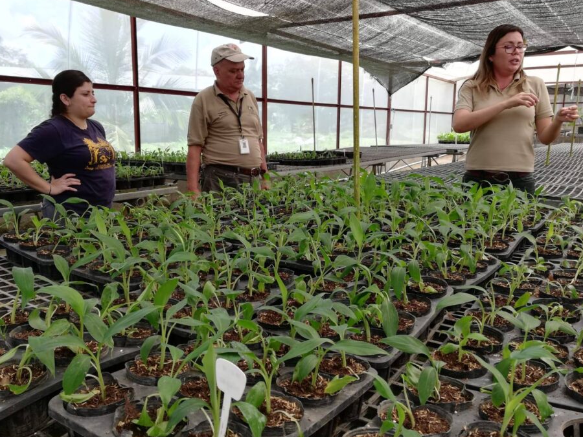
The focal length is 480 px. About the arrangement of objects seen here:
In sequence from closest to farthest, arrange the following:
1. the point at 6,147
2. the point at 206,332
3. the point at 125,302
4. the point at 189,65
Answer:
1. the point at 206,332
2. the point at 125,302
3. the point at 6,147
4. the point at 189,65

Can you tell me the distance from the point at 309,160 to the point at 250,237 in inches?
125

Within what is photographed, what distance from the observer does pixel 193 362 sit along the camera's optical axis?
0.89 meters

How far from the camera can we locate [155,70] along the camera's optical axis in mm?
6255

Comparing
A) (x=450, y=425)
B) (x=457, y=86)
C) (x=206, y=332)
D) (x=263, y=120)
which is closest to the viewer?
(x=450, y=425)

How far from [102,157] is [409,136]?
1276cm

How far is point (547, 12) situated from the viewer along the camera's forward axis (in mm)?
3355

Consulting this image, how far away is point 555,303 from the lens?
1.19 m

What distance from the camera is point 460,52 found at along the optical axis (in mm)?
5175

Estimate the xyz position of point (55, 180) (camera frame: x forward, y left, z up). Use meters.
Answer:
(2.26, 1.11, 0.18)

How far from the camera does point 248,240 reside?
5.75 feet

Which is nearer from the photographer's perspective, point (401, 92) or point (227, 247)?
point (227, 247)

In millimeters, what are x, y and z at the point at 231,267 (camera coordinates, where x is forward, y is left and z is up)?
(1320, 164, -133)

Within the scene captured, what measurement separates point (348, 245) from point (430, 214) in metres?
0.58

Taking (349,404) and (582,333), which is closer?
(349,404)

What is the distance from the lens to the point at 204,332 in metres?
0.90

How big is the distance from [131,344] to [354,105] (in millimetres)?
836

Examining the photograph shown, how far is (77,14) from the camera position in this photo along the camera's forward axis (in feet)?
17.3

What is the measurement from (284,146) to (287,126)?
1.22 ft

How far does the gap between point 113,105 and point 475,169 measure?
4677mm

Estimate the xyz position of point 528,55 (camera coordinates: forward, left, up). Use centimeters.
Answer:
(505, -246, 169)

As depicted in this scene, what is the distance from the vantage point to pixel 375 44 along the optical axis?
4.49 metres

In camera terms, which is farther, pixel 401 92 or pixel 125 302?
pixel 401 92
